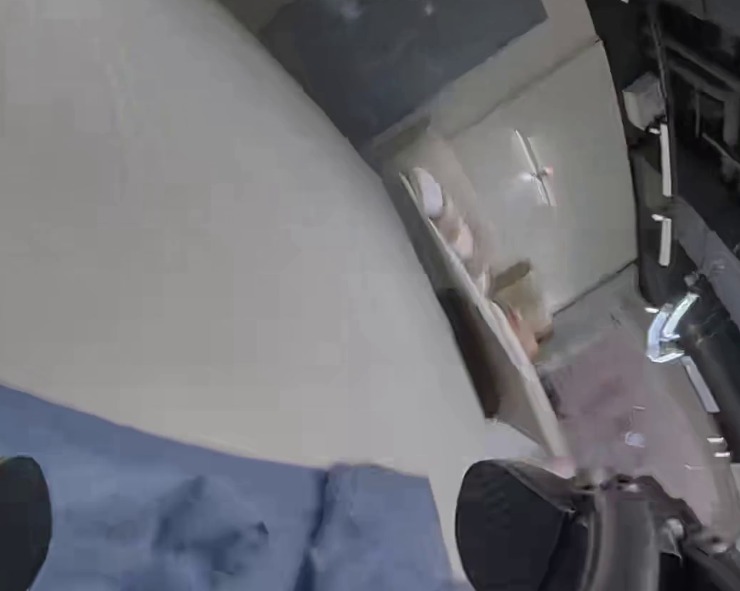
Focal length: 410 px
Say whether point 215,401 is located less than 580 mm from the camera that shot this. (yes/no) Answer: yes
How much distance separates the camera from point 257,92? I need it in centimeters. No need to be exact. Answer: 70 cm
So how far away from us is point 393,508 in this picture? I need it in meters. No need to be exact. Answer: 0.36 m
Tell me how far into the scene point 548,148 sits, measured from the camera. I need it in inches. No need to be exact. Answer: 142 in
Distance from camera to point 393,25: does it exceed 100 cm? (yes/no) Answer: yes
